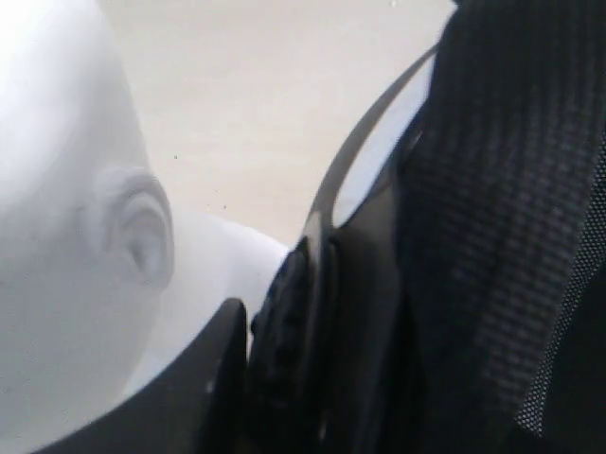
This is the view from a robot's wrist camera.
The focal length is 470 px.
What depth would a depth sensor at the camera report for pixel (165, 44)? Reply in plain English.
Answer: Measured from the camera, pixel (165, 44) is 58 cm away.
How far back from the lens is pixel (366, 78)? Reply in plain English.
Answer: The picture puts pixel (366, 78) at a depth of 47 cm.
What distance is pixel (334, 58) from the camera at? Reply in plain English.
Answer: The depth of pixel (334, 58) is 50 cm.
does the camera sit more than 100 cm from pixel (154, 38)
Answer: no
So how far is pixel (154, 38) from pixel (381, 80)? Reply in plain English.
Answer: The vector from pixel (154, 38) to pixel (381, 80) has a length of 30 cm.
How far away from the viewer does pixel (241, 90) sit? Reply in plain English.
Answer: The z-distance from the camera to pixel (241, 90) is 52 cm.
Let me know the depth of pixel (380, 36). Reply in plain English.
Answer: The camera is separated from pixel (380, 36) by 49 cm.
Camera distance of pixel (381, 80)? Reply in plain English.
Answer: The camera's distance to pixel (381, 80) comes out to 47 cm.
